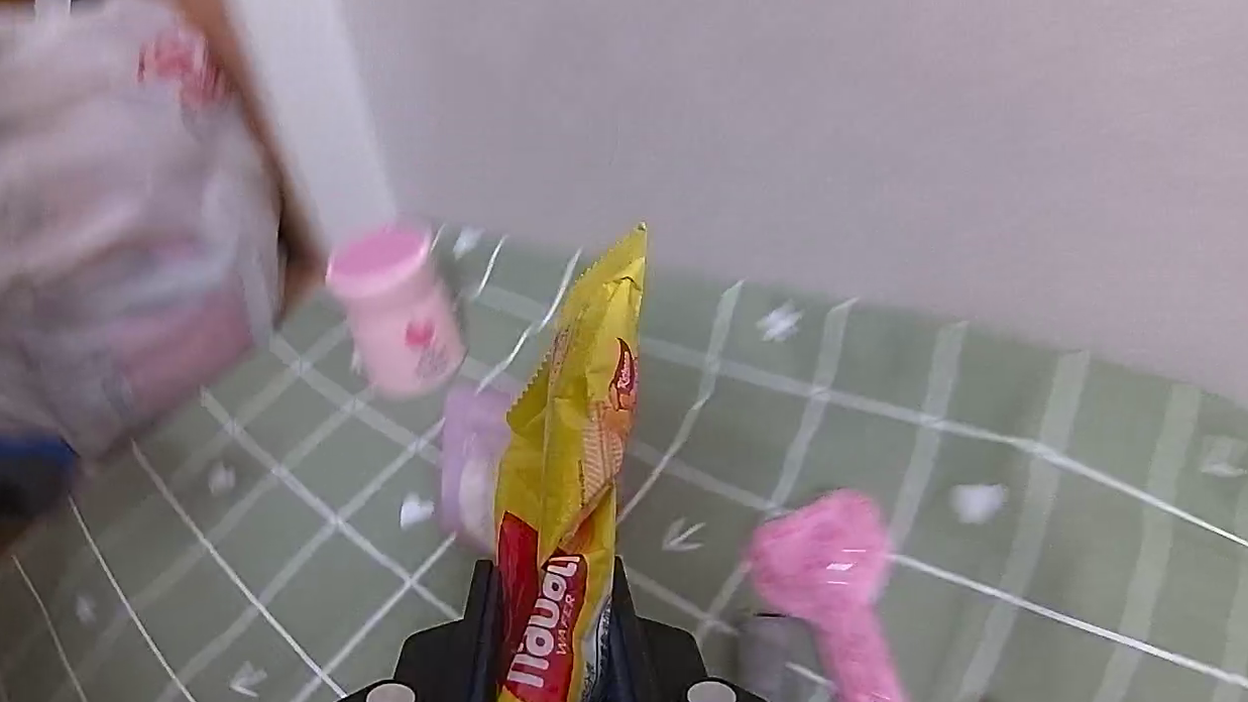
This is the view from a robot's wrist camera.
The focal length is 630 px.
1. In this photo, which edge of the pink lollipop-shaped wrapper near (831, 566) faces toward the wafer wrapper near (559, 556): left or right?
left
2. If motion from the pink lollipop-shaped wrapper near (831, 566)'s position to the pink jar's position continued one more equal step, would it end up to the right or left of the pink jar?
left
